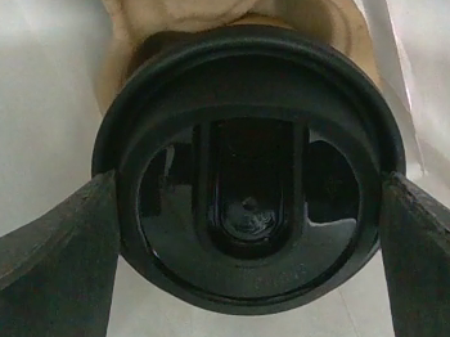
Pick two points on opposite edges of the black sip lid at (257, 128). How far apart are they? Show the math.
True span: about 8.1 cm
Edges: (199, 306), (290, 31)
Span in pixels = sqrt((290 - 199)^2 + (306 - 31)^2) = 290 px
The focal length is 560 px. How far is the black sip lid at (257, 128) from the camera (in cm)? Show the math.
Distance from the camera = focal length * true span / span in pixels = 560 * 8.1 / 290 = 15.6 cm
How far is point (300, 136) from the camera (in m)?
0.141
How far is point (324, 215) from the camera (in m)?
0.150
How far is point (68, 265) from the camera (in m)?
0.100
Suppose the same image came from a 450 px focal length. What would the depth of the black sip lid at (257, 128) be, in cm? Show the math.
Distance from the camera = focal length * true span / span in pixels = 450 * 8.1 / 290 = 12.6 cm
